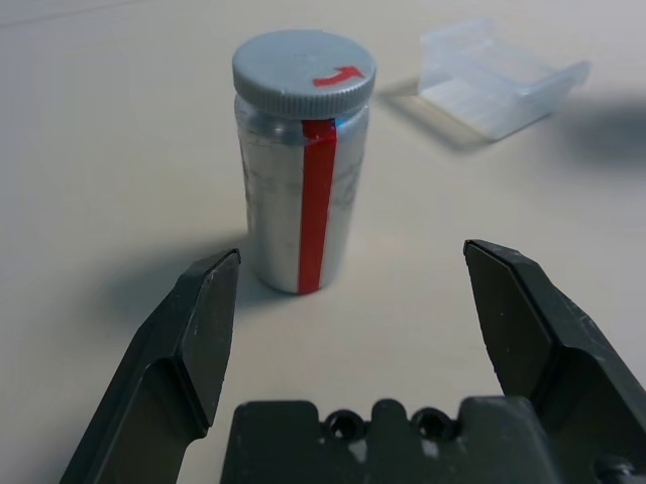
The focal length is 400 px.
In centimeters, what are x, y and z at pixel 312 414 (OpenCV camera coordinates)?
(-0.2, 2.6, 6.1)

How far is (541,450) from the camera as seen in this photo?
0.179 ft

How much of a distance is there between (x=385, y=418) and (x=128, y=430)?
0.043m

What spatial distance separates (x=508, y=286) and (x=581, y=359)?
25mm

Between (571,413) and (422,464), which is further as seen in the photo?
(571,413)

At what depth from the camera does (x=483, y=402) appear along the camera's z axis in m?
0.062

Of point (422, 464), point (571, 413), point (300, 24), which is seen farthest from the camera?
point (300, 24)

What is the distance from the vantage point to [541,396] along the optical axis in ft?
0.263

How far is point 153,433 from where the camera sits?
0.074 metres

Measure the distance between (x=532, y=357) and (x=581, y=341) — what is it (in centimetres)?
1.1

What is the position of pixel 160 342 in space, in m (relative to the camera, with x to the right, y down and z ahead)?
(-0.033, 0.020, 0.079)

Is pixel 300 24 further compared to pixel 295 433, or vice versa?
pixel 300 24

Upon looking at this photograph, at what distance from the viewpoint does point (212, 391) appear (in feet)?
0.300

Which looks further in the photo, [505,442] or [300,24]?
[300,24]

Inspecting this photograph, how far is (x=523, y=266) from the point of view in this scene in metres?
0.094

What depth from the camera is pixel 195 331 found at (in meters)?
0.085

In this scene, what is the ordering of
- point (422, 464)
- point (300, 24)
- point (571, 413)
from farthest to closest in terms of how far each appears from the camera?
1. point (300, 24)
2. point (571, 413)
3. point (422, 464)

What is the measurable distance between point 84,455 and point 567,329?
0.087 m

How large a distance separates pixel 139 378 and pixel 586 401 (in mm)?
81

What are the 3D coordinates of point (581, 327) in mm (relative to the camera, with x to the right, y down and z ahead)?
(49, 16, 77)

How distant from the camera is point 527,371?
84 millimetres

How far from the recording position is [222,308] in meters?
0.105
